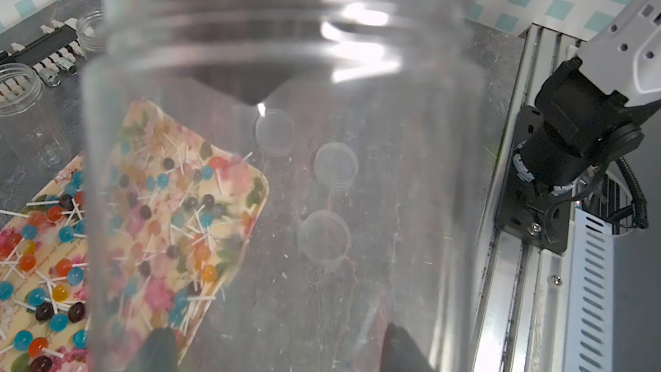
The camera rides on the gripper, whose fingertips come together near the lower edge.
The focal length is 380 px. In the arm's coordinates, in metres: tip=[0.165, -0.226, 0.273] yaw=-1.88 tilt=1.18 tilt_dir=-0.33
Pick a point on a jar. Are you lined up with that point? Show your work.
Jar: pixel (279, 159)
Spot straight below the gripper: (275, 350)
Gap right in the image ≈ -0.002 m
Gap up in the image ≈ 0.010 m
Image right, in the arm's axes = (cos(yaw), sin(yaw)) = (cos(-1.88), sin(-1.88)) = (-0.304, -0.953)
Image up, in the arm's axes = (-sin(yaw), cos(yaw)) = (0.953, -0.304)
Move = gap right · image right + gap up · image up = -0.002 · (-0.304, -0.953) + 0.010 · (0.953, -0.304) = (0.010, -0.001) m
Target = tip + move = (0.165, -0.226) + (0.010, -0.001) = (0.175, -0.227) m
Distance to move = √(0.010² + (-0.001)²) = 0.010 m
Lined up (within 0.02 m)? 0.010 < 0.02, so yes
